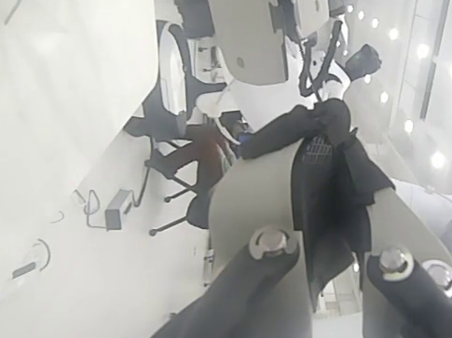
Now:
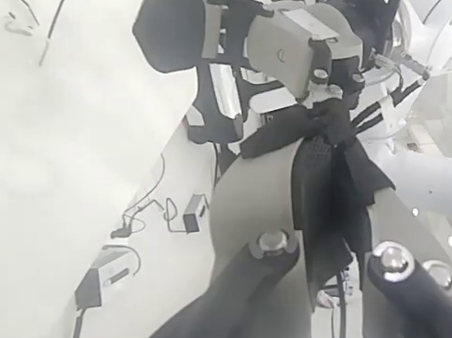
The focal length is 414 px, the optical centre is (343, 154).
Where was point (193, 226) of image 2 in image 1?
[115, 223]
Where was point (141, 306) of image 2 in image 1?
[42, 306]
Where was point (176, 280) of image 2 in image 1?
[86, 280]
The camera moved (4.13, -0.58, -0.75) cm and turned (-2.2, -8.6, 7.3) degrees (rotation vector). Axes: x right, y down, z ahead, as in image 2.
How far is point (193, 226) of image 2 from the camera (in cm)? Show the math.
In image 1: (115, 223)
Lens distortion: small
Without the rotation = (115, 223) rotated by (2.2, 8.6, -7.3) degrees = (200, 225)
Disparity in x = 200 - 193 = 7 px, too small to triangulate
Depth ≈ 246.2 cm
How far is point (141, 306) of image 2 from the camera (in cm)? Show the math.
In image 1: (42, 306)
Lens distortion: small
Without the rotation = (42, 306) rotated by (2.2, 8.6, -7.3) degrees = (149, 306)
Disparity in x = 149 - 141 = 8 px, too small to triangulate
Depth ≈ 182.1 cm
